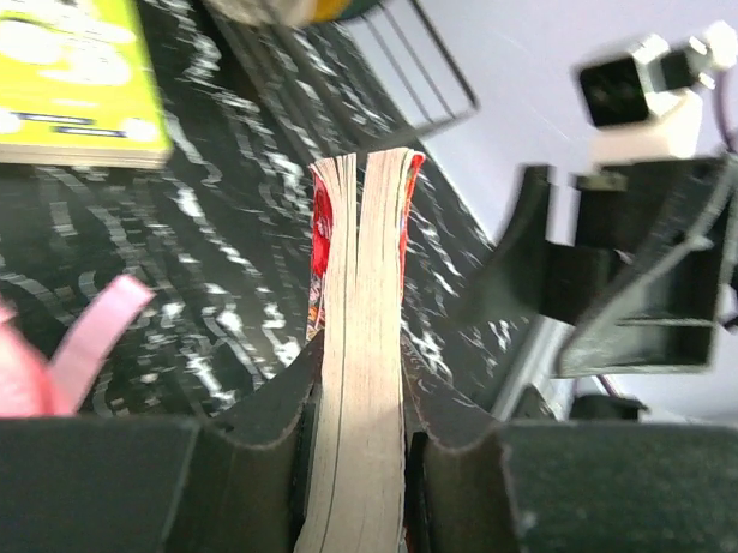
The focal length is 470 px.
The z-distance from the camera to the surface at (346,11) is 54.8 cm.
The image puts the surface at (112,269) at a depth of 34.8 cm.
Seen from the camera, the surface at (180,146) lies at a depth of 42.4 cm.
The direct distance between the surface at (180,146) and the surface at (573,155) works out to 50.9 cm.
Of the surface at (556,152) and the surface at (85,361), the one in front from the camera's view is the surface at (85,361).
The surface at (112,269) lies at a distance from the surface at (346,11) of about 40.1 cm.
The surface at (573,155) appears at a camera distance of 64.8 cm.
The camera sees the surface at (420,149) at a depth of 68.0 cm.
